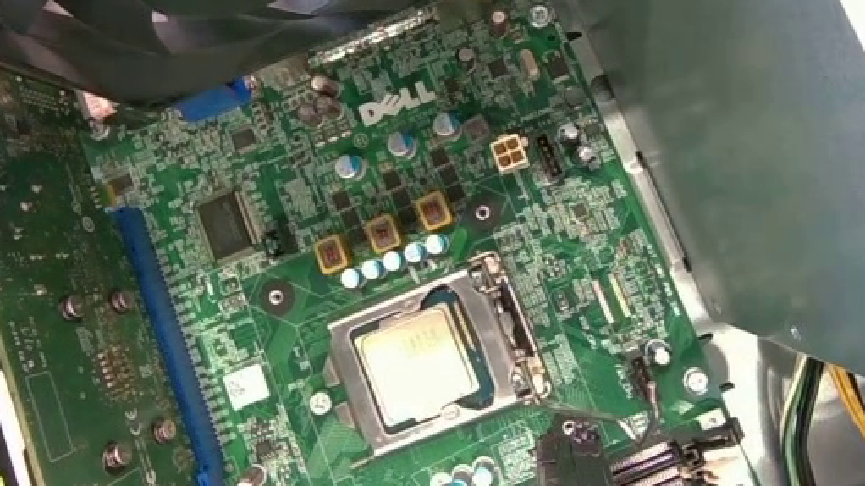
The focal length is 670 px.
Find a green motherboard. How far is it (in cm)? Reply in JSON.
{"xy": [405, 263], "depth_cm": 22.1}
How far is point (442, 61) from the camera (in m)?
0.231
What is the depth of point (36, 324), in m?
0.164
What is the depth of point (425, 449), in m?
0.216
